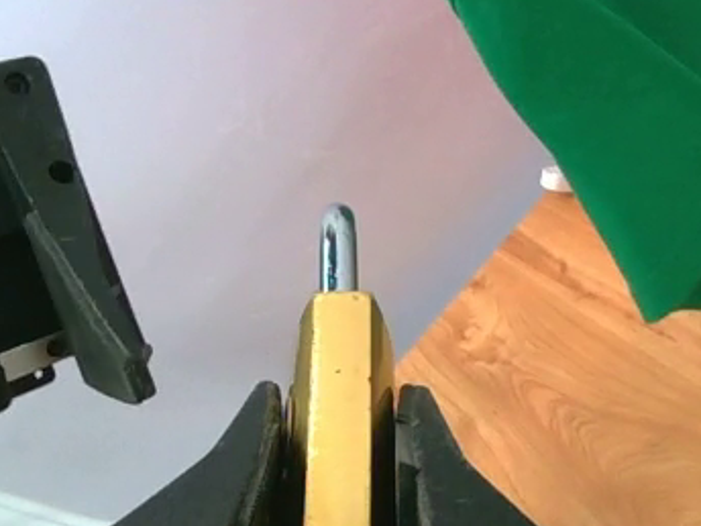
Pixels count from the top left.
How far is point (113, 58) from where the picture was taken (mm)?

747 mm

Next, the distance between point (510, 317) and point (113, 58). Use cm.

39.6 cm

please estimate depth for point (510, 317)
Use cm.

72.2 cm

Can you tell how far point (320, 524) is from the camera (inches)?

4.2 in

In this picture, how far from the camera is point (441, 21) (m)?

0.802 m

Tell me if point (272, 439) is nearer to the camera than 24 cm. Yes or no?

yes

